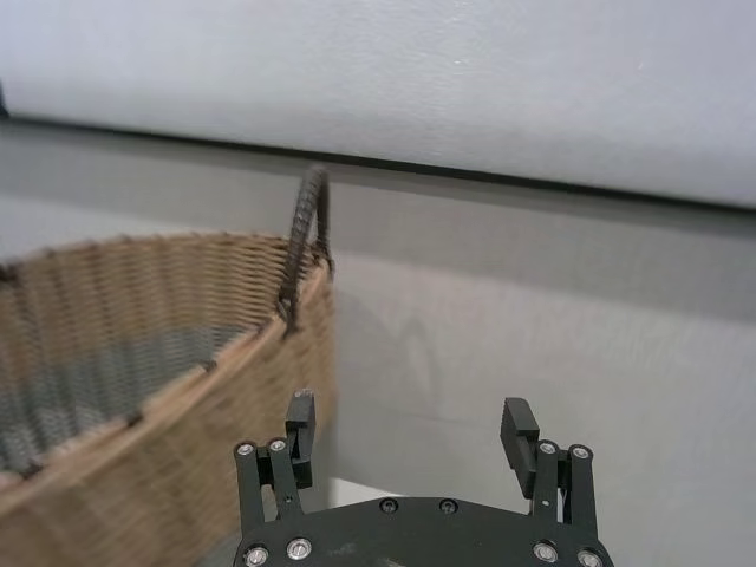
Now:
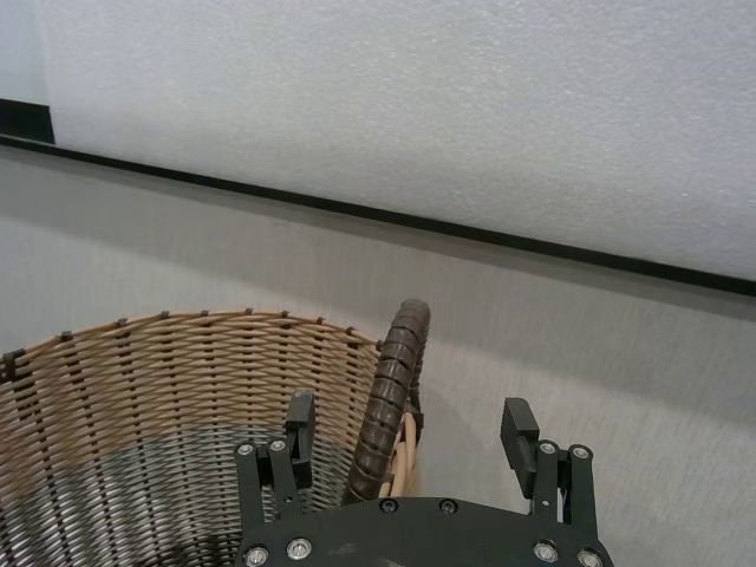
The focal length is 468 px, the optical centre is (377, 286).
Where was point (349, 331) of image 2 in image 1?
[278, 238]
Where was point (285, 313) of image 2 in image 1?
[226, 233]
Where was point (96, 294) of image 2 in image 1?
hidden
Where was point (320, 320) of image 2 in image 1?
[255, 235]
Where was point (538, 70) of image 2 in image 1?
[400, 38]
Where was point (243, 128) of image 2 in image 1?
[182, 90]
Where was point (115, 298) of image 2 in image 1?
hidden
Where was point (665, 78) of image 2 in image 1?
[482, 42]
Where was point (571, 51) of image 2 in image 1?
[421, 24]
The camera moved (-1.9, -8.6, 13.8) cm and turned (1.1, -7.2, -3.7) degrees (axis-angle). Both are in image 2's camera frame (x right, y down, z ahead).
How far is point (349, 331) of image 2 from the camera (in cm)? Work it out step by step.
Same point in image 1: (278, 238)
Lens distortion: small
Corrected for the turn = (278, 238) rotated by (-1.1, 7.2, 3.7) degrees = (341, 244)
Shift in y = 244 - 331 = -87 px
Pixels from centre = 244 - 286 = -42 px
Depth = (focal length × move down - pixels from centre × move ahead) / shift = (468 × (-8.6) - (-42) × 13.8) / (-87) = (-4024.8 - (-579.6)) / (-87) = -3445.2 / (-87) = 39.6 cm
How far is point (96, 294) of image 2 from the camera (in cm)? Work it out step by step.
Same point in image 1: hidden, so can't triangulate
Depth by eye ≈ 68.4 cm
